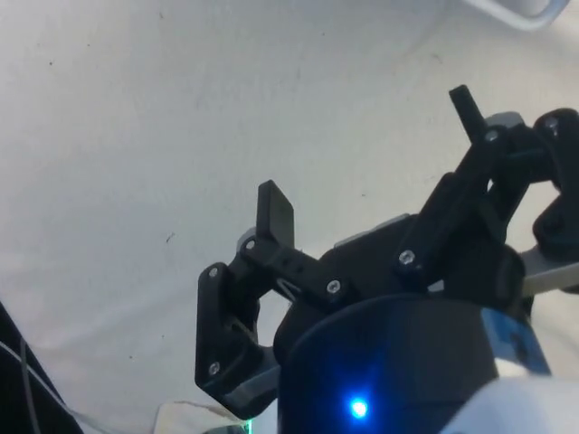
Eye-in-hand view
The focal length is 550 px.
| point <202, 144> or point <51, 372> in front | point <202, 144> |
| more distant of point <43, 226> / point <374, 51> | point <43, 226> |
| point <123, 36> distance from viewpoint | 502 millimeters |
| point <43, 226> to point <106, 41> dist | 235 millimeters |
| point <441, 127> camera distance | 560 millimeters |
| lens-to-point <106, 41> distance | 504 millimeters |
